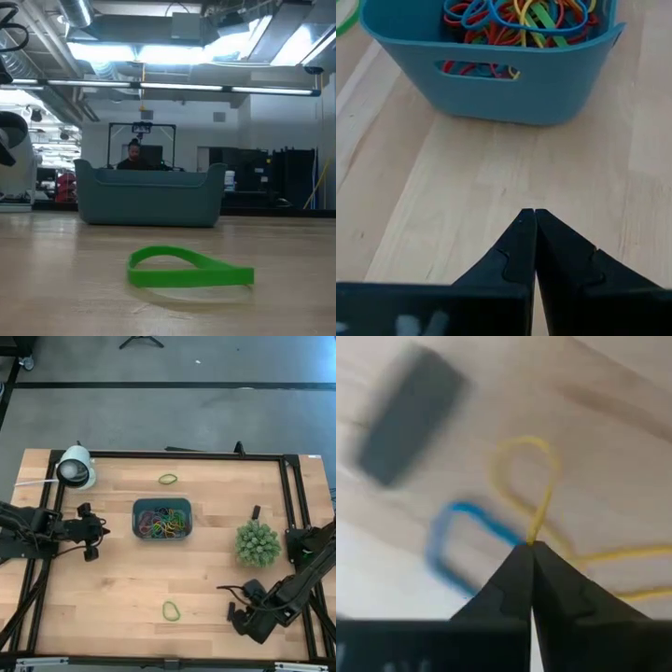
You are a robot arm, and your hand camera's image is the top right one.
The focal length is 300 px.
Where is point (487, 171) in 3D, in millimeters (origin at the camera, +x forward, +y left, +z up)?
(204, 11, -2)

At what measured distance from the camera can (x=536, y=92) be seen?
17.1 centimetres

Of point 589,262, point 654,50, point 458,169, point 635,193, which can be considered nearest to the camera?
point 589,262

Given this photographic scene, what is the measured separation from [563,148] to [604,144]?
27mm

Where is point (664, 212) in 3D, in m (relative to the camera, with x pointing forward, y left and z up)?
(0.178, -0.094, -0.026)

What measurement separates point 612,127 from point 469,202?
0.109 meters

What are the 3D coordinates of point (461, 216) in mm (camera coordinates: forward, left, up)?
(191, 27, -30)

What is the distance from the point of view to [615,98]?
0.717 ft

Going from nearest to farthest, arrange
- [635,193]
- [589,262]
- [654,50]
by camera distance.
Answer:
1. [589,262]
2. [635,193]
3. [654,50]

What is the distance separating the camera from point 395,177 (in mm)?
210

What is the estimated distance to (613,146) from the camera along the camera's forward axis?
201mm

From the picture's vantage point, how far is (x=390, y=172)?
0.695ft

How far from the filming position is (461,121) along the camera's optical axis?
0.225m

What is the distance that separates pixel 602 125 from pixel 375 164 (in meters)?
0.163

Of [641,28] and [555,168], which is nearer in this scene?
[555,168]

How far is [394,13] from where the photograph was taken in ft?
0.635

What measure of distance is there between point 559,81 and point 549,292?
0.114m

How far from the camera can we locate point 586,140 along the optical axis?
0.206 metres

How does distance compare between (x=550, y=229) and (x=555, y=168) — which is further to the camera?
(x=555, y=168)

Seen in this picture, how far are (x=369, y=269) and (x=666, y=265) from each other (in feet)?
0.563

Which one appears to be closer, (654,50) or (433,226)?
(433,226)

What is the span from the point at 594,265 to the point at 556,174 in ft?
0.436

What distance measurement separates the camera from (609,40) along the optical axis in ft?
0.466
